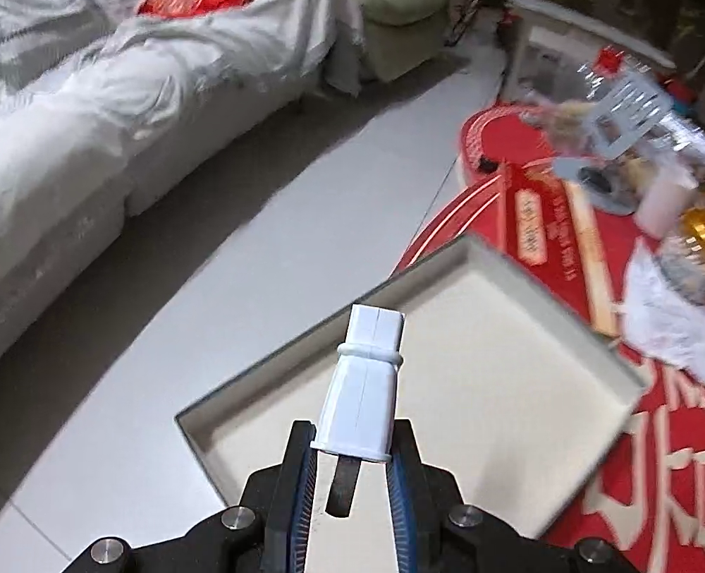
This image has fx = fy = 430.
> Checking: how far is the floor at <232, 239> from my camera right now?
approx. 105.2 cm
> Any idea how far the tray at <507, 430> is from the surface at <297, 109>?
approx. 154.7 cm
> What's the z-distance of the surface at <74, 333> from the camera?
approx. 81.6 cm
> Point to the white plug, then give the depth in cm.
<364, 391>, 10.1 cm
